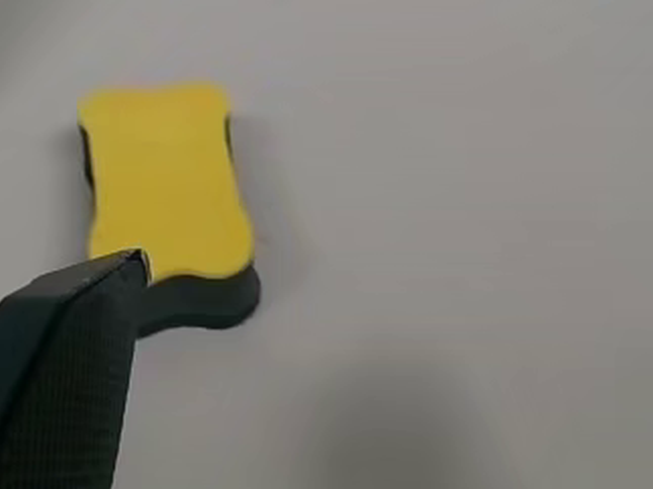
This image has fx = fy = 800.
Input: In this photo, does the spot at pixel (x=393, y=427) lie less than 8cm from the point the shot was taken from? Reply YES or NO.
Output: NO
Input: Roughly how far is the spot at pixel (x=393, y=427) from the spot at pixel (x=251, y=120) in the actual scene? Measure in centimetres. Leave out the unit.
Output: 9.9
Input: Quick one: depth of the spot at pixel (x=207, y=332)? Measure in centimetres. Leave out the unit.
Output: 16.9
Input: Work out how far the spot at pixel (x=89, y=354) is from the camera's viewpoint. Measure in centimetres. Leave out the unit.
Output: 8.2
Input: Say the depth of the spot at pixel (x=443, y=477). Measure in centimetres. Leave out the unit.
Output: 14.8
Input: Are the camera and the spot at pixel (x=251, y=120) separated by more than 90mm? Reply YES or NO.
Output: YES
